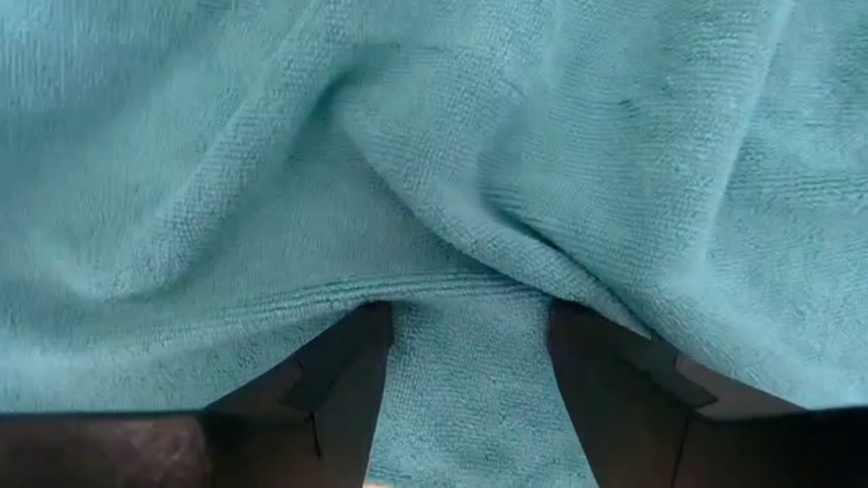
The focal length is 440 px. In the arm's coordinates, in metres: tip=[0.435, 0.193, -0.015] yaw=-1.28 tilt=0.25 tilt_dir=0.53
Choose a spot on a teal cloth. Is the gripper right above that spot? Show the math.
Teal cloth: at (285, 160)
Going straight down, the gripper lands at: (475, 320)
Gap right in the picture ≈ -0.043 m
Gap up in the picture ≈ 0.038 m
Picture right, in the arm's axes = (cos(yaw), sin(yaw)) = (cos(-1.28), sin(-1.28)) = (0.287, -0.958)
Picture up, in the arm's axes = (-sin(yaw), cos(yaw)) = (0.958, 0.287)
Move = gap right * picture right + gap up * picture up = -0.043 * (0.287, -0.958) + 0.038 * (0.958, 0.287) = (0.024, 0.052) m
New position = tip + move = (0.435, 0.193) + (0.024, 0.052) = (0.459, 0.245) m
Distance to move = sqrt(0.024^2 + 0.052^2) = 0.057 m
Lined up (within 0.02 m)? 0.057 >= 0.02, so no
